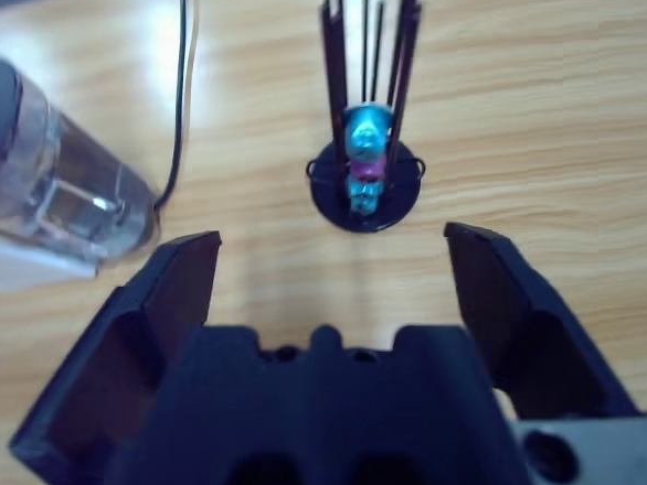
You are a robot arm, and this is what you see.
the capsule stand at (x=367, y=190) distance from viewpoint - 10.2 inches
the point at (x=20, y=243) depth - 10.0 inches
the point at (x=227, y=77) distance from lens - 15.3 inches
nearer of the point at (x=127, y=104) and the point at (x=642, y=405) - the point at (x=642, y=405)
viewer distance to the point at (x=386, y=259) - 12.3 inches
3D dist the capsule stand at (x=367, y=190) to the point at (x=497, y=105) - 8.0 inches
camera range to the point at (x=413, y=241) - 12.4 inches
true distance the point at (x=20, y=243) to the point at (x=227, y=77) - 10.5 inches
